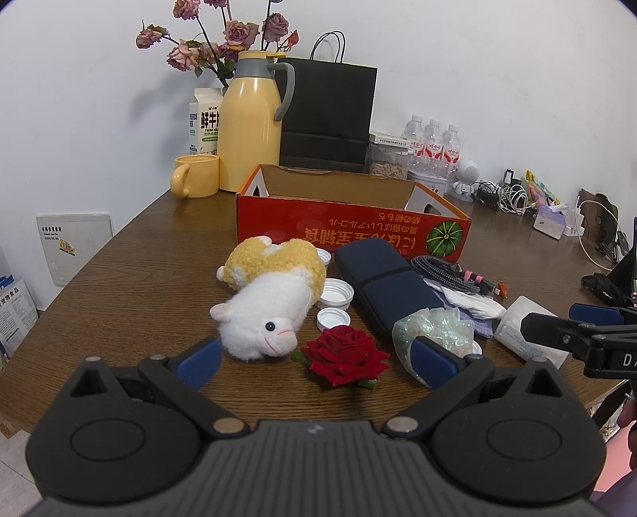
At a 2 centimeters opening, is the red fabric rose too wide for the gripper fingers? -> Yep
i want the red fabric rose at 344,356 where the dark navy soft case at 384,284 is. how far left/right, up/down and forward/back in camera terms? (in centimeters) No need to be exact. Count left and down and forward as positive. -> -5, -4, 8
